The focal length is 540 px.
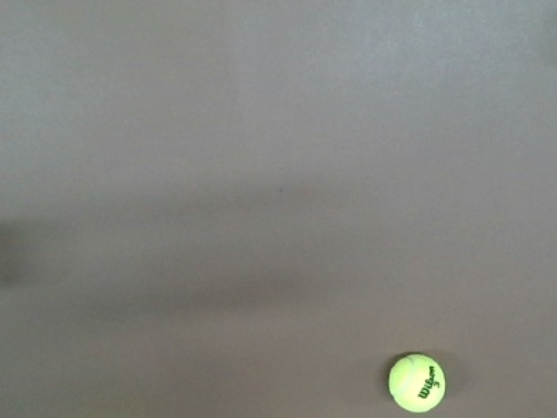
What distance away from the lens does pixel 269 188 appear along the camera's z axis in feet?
2.10

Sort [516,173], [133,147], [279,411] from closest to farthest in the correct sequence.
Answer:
[516,173] → [133,147] → [279,411]

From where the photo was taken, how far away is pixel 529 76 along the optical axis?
1.893ft

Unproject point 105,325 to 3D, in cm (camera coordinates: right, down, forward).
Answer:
(-22.1, 15.2, 70.4)

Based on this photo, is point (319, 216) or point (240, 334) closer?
point (319, 216)

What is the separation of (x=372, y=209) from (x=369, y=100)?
0.12 m

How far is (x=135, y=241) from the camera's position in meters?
0.68

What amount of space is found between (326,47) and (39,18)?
31.7cm

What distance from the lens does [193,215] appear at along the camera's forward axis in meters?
0.66

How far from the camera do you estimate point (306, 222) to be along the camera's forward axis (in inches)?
25.29

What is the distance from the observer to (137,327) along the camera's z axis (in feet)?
2.29

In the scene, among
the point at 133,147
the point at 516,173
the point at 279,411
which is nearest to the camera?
the point at 516,173

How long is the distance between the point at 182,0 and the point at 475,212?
40.4cm

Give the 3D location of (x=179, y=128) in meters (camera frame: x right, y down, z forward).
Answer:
(-0.112, -0.091, 0.639)

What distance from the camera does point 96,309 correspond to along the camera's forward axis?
2.297 feet

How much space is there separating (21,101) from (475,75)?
0.52 meters

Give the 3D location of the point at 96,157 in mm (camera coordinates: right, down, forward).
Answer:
(-212, -59, 659)

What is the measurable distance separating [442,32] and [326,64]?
0.13 metres

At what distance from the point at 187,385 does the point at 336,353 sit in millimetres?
203

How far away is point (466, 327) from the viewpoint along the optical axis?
0.64 m

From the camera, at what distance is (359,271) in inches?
25.44

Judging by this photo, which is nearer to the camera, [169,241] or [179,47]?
[179,47]
